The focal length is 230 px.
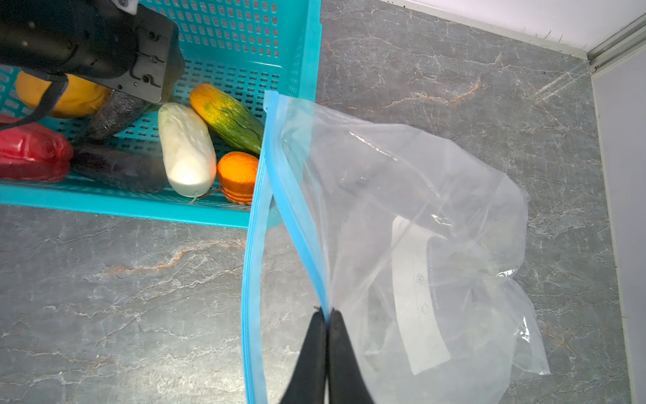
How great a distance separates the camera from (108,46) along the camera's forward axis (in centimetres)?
16.2

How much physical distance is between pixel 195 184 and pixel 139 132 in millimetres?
150

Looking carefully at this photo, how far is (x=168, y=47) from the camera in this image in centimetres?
20.3

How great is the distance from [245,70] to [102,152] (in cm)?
19.4

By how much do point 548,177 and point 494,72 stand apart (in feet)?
0.59

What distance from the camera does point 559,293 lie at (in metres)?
0.32

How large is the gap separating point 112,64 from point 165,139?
0.08 meters

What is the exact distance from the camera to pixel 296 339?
0.27 meters

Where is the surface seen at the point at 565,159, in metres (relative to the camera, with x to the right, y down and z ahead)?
(0.388, -0.064, 0.364)

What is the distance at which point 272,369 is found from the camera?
10.44 inches

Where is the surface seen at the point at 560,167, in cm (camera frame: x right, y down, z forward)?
(37.7, -5.2, 36.0)

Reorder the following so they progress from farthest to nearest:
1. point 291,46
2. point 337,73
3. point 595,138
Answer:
point 595,138 > point 337,73 > point 291,46

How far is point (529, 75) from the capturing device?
38.8 cm

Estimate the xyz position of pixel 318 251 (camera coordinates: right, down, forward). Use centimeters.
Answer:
(-0.2, 1.9, 9.6)

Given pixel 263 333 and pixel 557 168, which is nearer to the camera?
pixel 263 333

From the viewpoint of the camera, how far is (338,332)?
0.262 feet

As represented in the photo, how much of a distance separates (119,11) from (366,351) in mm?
367

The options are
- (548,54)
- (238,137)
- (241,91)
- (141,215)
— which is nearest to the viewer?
(141,215)

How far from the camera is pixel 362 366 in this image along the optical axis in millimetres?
262

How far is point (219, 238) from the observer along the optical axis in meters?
0.28

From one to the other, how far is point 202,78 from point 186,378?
0.34m

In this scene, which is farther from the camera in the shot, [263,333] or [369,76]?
[369,76]

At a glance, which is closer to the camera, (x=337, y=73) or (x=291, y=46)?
(x=291, y=46)
